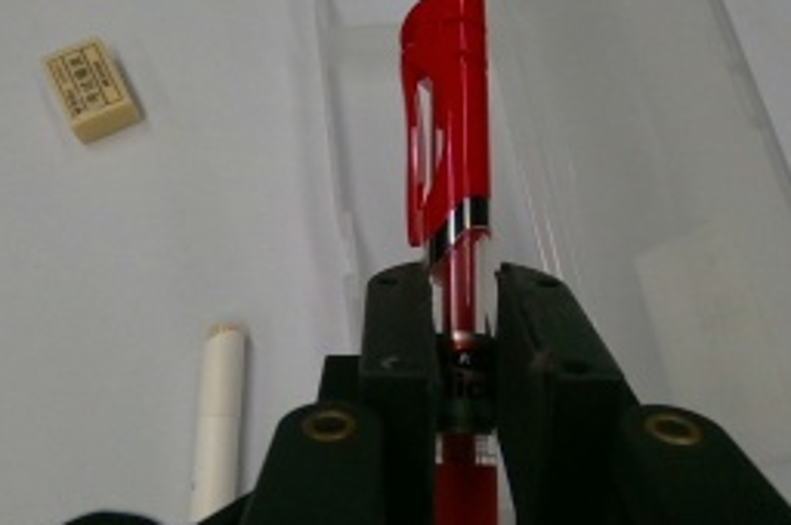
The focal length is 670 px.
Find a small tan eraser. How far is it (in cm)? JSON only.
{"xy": [88, 84], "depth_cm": 23.6}
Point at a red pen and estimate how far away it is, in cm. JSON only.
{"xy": [443, 32], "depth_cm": 9.8}
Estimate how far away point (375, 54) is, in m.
0.26
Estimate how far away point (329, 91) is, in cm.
25.6
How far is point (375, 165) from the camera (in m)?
0.24
